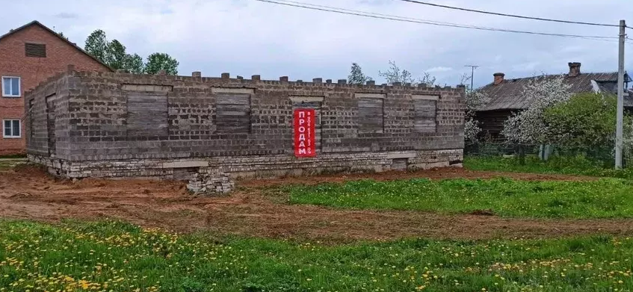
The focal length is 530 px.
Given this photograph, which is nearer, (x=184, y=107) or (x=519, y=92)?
(x=184, y=107)

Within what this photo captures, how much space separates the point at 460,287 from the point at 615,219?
7.29m

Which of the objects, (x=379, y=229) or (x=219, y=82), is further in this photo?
(x=219, y=82)

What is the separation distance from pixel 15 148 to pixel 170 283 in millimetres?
31820

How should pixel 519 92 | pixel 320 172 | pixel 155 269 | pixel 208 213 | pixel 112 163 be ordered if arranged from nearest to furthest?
pixel 155 269
pixel 208 213
pixel 112 163
pixel 320 172
pixel 519 92

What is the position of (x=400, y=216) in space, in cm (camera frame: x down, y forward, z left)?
(162, 1225, -193)

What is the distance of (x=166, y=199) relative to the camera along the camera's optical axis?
15224 millimetres

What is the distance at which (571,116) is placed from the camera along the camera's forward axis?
27.0 metres

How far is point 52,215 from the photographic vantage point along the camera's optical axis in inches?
475

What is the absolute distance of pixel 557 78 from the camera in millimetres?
33312

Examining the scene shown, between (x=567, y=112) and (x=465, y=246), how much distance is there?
21.0 metres

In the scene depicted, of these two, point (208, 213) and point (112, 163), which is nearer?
point (208, 213)

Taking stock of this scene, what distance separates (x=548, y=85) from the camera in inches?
1286

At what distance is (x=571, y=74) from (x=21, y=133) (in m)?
38.5

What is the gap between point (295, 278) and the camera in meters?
6.44

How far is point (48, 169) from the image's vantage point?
19.5 m

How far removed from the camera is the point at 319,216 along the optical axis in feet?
40.1

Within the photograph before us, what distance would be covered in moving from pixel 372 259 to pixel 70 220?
684 cm

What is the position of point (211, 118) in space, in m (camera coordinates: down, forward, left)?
(-1.00, 19.09, 3.79)

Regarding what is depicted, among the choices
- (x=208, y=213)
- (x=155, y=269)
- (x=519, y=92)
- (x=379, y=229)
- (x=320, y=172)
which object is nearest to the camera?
(x=155, y=269)

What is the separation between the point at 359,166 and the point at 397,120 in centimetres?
290

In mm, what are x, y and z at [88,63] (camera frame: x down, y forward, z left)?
(-5525, 34936, 15187)

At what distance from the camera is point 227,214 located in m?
12.5
